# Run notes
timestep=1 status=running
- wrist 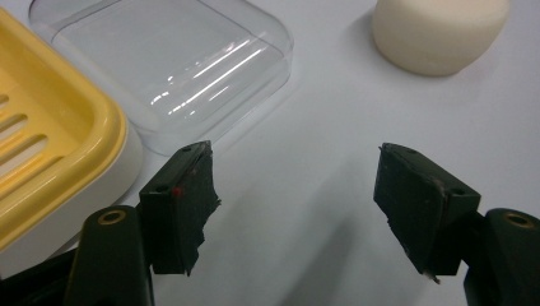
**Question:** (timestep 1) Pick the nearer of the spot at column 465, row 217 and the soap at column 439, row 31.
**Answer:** The spot at column 465, row 217

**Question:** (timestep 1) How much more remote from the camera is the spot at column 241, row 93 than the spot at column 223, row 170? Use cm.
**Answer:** Roughly 2.3 centimeters

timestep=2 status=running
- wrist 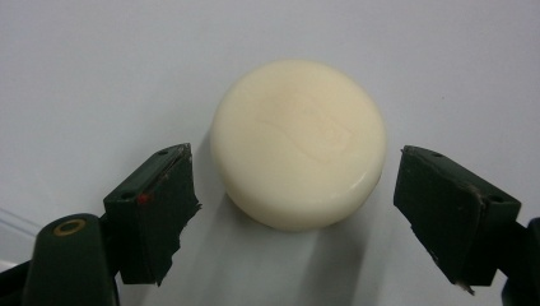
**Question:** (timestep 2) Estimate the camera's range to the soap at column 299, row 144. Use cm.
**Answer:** Roughly 9.5 centimeters

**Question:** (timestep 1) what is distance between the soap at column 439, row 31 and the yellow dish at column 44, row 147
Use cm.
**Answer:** Roughly 19.9 centimeters

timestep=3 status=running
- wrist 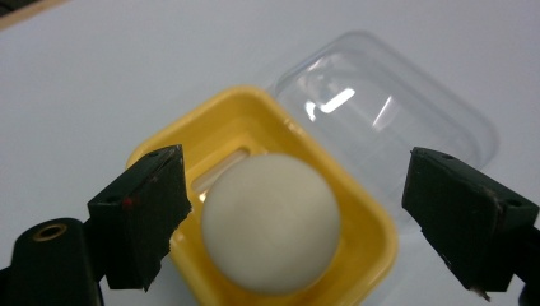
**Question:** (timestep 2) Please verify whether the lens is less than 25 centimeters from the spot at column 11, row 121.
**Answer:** Yes

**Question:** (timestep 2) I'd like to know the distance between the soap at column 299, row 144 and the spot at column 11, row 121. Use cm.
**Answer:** Roughly 14.4 centimeters

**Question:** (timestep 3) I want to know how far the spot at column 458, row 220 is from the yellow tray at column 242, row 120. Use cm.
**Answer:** Roughly 13.1 centimeters

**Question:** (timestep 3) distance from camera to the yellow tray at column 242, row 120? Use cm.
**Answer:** Roughly 17.8 centimeters

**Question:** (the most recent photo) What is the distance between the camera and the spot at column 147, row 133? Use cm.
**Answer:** Roughly 19.3 centimeters

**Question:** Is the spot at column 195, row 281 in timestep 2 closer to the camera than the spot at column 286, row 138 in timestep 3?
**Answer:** Yes

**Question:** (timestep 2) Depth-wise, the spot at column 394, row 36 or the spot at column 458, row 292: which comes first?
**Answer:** The spot at column 458, row 292

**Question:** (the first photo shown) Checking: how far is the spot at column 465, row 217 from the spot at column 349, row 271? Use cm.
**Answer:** Roughly 5.6 centimeters

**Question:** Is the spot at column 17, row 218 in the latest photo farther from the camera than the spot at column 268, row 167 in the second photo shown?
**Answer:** Yes

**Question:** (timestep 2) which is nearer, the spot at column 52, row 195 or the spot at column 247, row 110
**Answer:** The spot at column 247, row 110

